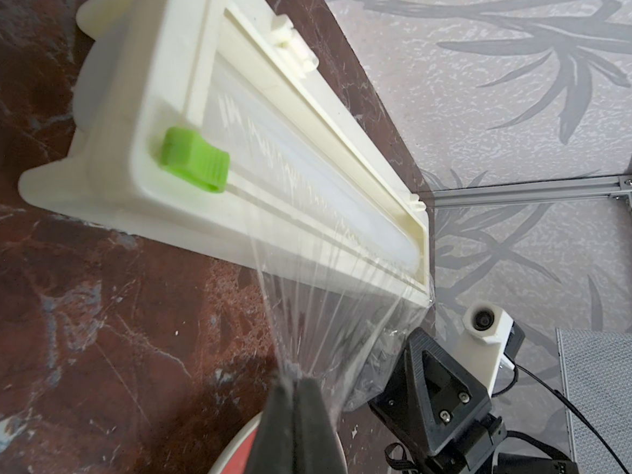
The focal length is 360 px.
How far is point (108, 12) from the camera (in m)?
0.150
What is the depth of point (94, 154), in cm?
9.5
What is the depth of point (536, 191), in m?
0.789
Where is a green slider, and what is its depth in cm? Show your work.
Position in the image: (190, 158)
Edges: (163, 142), (227, 174)
Apparent span = sqrt((227 - 163)^2 + (174 - 142)^2) = 72 px
Physical span: about 1.9 cm
Depth = focal length * physical span / apparent span = 360 * 1.9 / 72 = 9.5 cm
